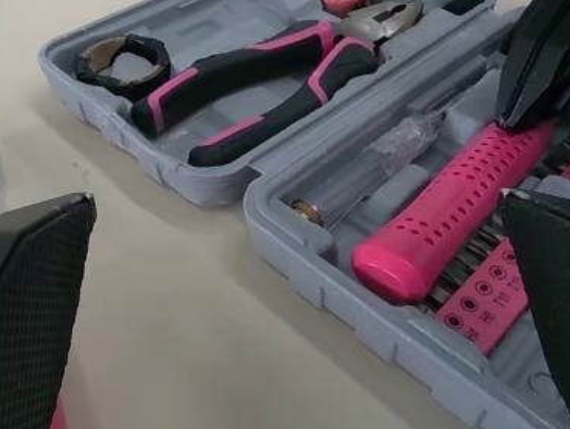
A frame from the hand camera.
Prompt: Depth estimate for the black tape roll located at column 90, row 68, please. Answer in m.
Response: 0.258m

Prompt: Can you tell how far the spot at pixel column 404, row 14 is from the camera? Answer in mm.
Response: 291mm

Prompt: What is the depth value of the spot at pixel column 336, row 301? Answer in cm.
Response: 17.7cm

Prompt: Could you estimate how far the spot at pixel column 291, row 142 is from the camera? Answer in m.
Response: 0.220m

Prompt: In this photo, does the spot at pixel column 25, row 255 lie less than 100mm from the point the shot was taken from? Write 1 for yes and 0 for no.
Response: 1

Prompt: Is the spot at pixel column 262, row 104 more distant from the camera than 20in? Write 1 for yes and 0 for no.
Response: 0

